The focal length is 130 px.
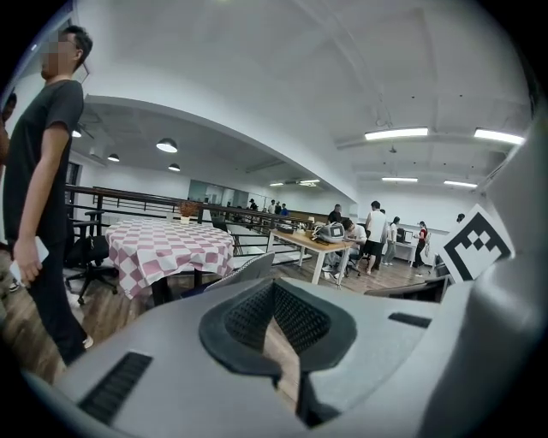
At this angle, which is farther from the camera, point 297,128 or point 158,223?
point 297,128

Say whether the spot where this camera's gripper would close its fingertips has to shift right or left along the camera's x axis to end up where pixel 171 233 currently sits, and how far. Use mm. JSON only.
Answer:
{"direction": "left", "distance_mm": 747}

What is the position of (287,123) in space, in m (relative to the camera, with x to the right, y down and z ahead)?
(0.305, -1.931, 2.313)

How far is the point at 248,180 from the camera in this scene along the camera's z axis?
21.650 ft

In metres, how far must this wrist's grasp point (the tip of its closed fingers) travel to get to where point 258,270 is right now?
0.512

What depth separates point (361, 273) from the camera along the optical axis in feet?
8.294

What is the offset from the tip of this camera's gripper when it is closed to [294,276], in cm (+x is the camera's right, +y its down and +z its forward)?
(38.6, 99.4, 201.4)

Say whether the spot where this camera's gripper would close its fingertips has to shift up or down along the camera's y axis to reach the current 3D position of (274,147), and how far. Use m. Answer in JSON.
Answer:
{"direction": "up", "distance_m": 1.318}

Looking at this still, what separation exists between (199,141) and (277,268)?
5.144m

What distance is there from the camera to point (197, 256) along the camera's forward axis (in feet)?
2.085

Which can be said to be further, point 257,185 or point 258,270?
point 257,185

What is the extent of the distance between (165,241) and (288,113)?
3029 millimetres

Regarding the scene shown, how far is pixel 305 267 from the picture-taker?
2629mm

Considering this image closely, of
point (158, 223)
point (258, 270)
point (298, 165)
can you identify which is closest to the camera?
point (258, 270)

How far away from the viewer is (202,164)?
5274 mm

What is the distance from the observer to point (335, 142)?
3.510 metres

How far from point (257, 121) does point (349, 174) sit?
4.333 metres

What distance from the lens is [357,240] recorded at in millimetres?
2265

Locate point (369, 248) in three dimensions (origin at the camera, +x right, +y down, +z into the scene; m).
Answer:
(2.334, 0.759, 2.641)

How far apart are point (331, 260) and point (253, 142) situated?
2.768m

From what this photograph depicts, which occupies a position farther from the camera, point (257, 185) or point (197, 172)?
point (257, 185)

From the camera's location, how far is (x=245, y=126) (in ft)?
5.819

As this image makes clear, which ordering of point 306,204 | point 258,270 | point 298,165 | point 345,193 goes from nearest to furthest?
point 258,270 → point 298,165 → point 345,193 → point 306,204

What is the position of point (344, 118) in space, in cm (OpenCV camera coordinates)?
(172.9, -237.1, 241.1)

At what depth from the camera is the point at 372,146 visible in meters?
3.051

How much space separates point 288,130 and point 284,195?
4.610m

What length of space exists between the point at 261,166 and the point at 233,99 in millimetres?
4200
